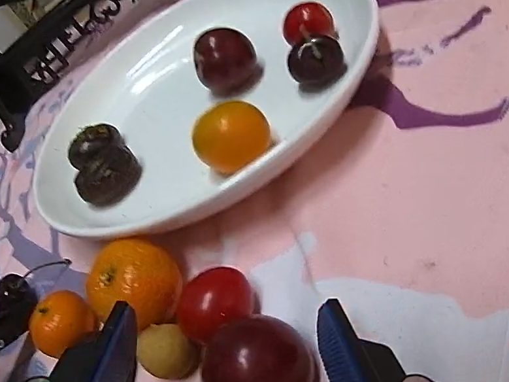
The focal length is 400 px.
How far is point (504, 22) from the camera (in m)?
0.171
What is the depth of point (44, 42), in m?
0.444
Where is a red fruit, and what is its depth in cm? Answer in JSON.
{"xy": [259, 369], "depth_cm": 11.5}
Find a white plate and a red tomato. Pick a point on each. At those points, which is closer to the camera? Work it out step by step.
White plate: at (146, 88), depth ≈ 31.9 cm
Red tomato: at (219, 295), depth ≈ 14.9 cm
Compare the depths: 14.9 < 31.9
Answer: red tomato
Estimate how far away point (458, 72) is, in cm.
17.2
